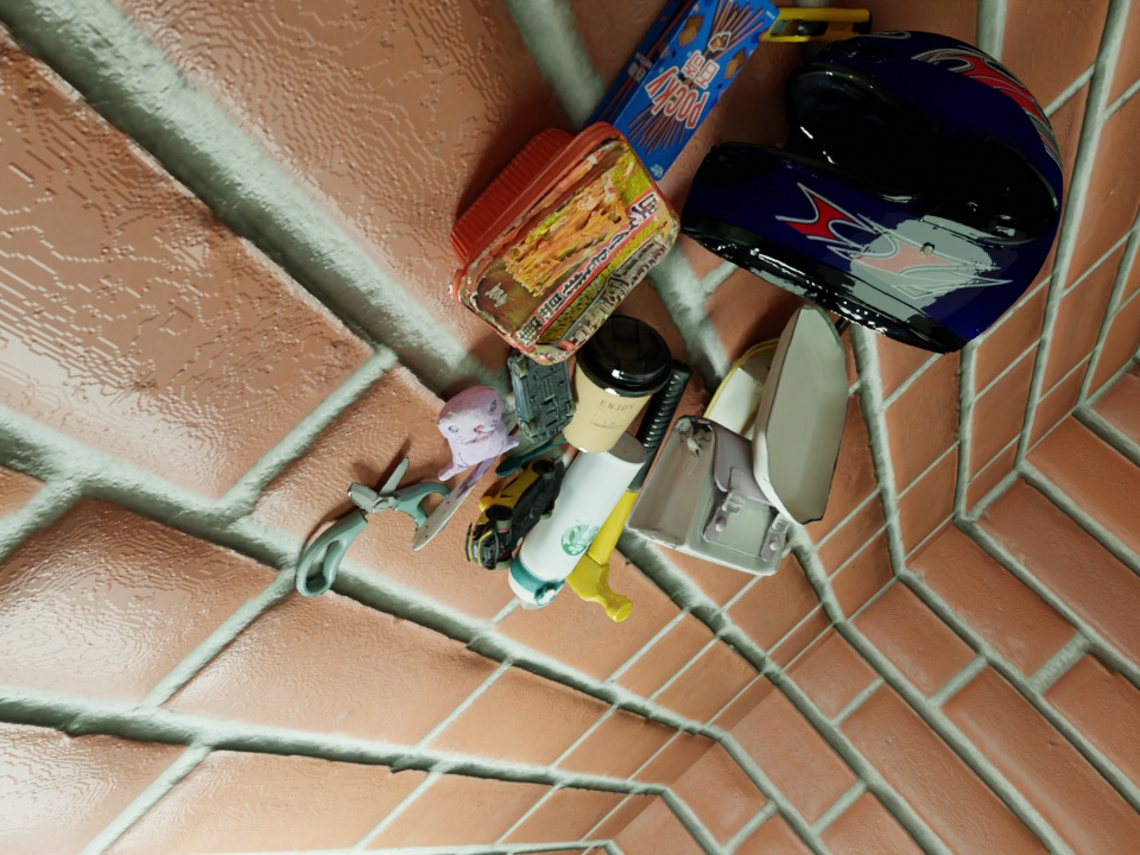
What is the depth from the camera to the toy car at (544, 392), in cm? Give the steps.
Edges: (516, 351), (531, 446)
Physical size parallel to the image plane ~ 8.8 cm
Size in pixels = sqrt((531 - 516)**2 + (446 - 351)**2) = 96 px
Focal length ~ 1090 px
Depth = focal length * physical size / size in pixels = 1090 * 8.8 / 96 = 99.9 cm
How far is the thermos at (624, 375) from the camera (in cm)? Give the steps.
Edges: (651, 326), (565, 439)
Physical size parallel to the image plane ~ 13.5 cm
Size in pixels = sqrt((651 - 565)**2 + (439 - 326)**2) = 142 px
Depth = focal length * physical size / size in pixels = 1090 * 13.5 / 142 = 103.6 cm
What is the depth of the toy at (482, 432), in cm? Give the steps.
Edges: (438, 475), (517, 440)
Physical size parallel to the image plane ~ 7.7 cm
Size in pixels = sqrt((517 - 438)**2 + (475 - 440)**2) = 86 px
Depth = focal length * physical size / size in pixels = 1090 * 7.7 / 86 = 97.6 cm
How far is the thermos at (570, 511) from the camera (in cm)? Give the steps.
Edges: (628, 433), (518, 599)
Physical size parallel to the image plane ~ 22.1 cm
Size in pixels = sqrt((628 - 518)**2 + (599 - 433)**2) = 199 px
Depth = focal length * physical size / size in pixels = 1090 * 22.1 / 199 = 121.1 cm
